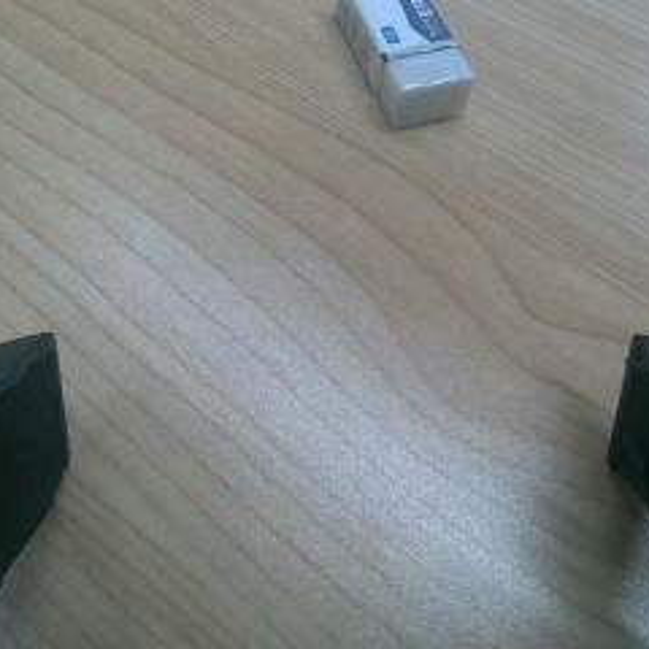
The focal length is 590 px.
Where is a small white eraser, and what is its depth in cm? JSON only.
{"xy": [420, 74], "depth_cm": 12.4}
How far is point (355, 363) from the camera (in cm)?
10.6
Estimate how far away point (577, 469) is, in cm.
9.7
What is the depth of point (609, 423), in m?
0.101
